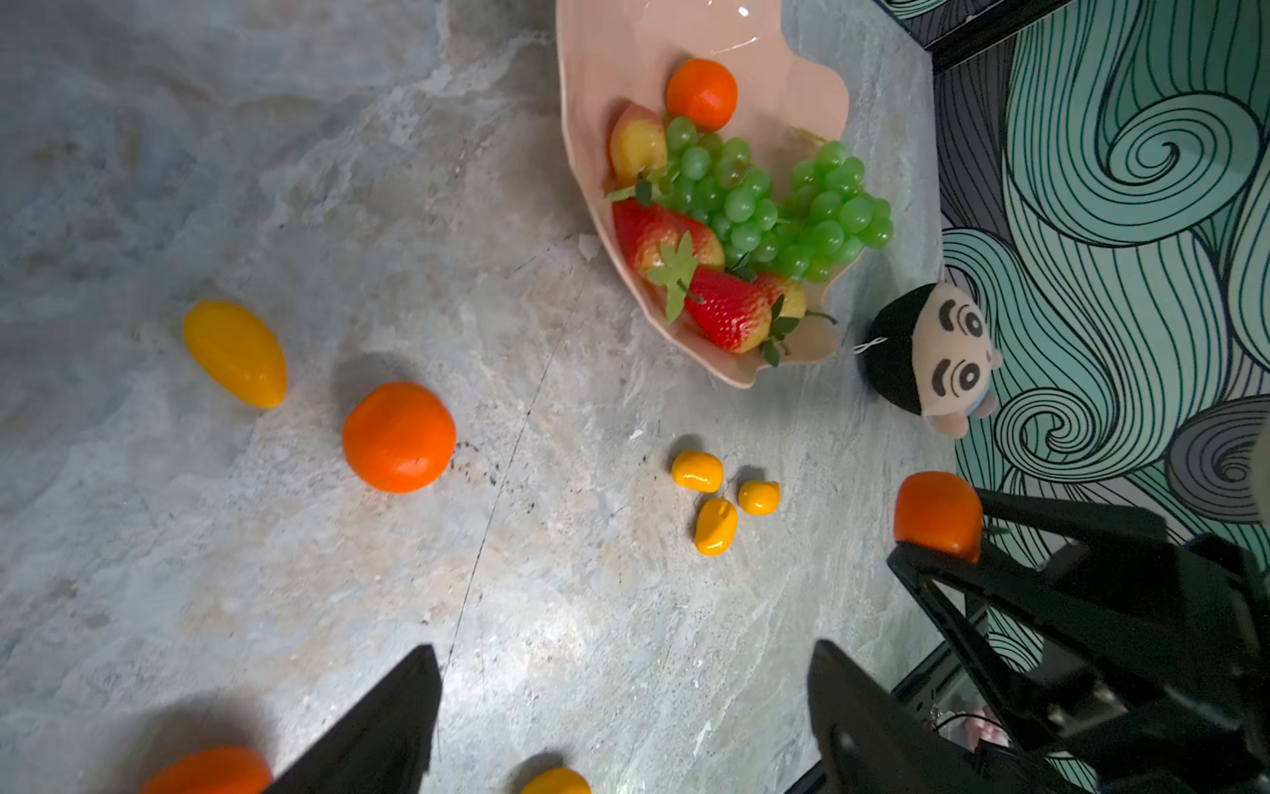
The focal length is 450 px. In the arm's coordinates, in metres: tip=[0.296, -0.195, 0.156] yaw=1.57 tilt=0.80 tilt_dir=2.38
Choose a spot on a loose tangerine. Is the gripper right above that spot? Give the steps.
Loose tangerine: at (398, 438)
Going straight down, the gripper lands at: (448, 540)
Error right in the image ≈ -0.028 m
Error up in the image ≈ 0.045 m
Image right, in the arm's axes = (cos(yaw), sin(yaw)) = (cos(1.57), sin(1.57)) = (0.001, 1.000)
Image up, in the arm's axes = (-sin(yaw), cos(yaw)) = (-1.000, 0.001)
Move = error right × image right + error up × image up = -0.028 × (0.001, 1.000) + 0.045 × (-1.000, 0.001) = (-0.045, -0.028) m
Goal = tip + move = (0.296, -0.195) + (-0.045, -0.028) = (0.251, -0.223) m
Length of the move = √((-0.045)² + (-0.028)²) = 0.053 m
Lined up (within 0.02 m)? 0.053 ≥ 0.02, so no
